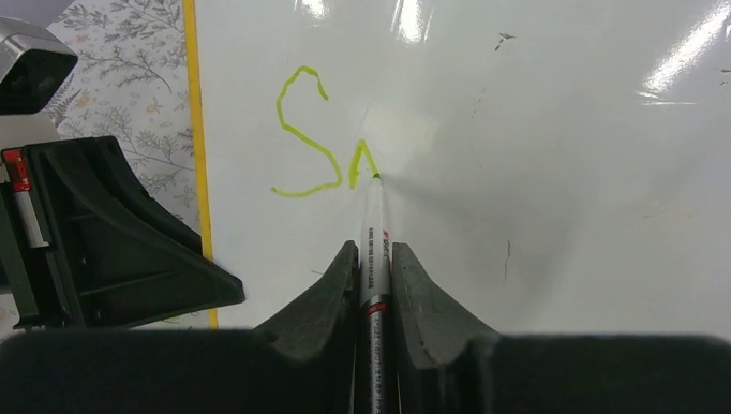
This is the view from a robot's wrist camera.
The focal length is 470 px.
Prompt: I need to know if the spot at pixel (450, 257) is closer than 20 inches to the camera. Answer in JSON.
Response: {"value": true}

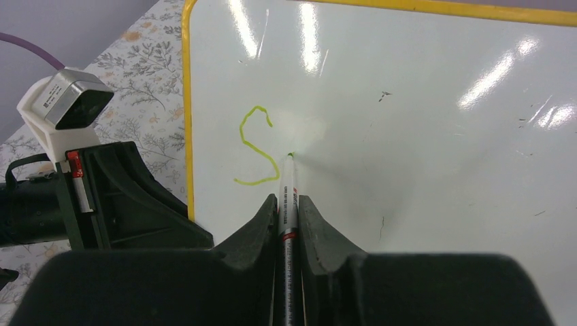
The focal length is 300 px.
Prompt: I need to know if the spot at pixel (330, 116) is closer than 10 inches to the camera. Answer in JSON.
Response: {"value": true}

